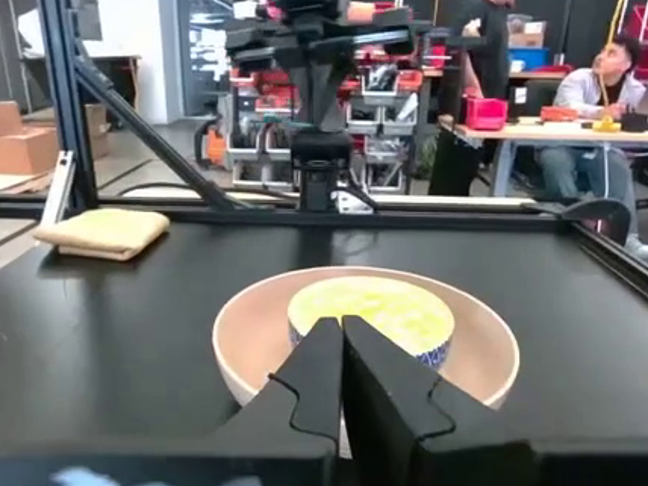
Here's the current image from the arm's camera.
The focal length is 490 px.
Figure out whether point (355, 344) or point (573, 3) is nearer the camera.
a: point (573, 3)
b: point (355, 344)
b: point (355, 344)
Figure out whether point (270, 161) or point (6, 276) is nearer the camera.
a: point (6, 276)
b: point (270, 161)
a: point (6, 276)
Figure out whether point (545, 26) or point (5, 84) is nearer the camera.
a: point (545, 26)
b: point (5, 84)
a: point (545, 26)
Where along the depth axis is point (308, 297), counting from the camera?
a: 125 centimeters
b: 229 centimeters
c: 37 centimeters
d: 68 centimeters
c: 37 centimeters
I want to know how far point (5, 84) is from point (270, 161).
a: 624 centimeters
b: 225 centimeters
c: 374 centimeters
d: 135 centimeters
c: 374 centimeters
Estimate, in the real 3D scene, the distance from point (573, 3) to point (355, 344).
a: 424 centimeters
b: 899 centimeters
a: 424 centimeters
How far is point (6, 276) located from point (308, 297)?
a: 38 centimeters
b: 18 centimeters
a: 38 centimeters
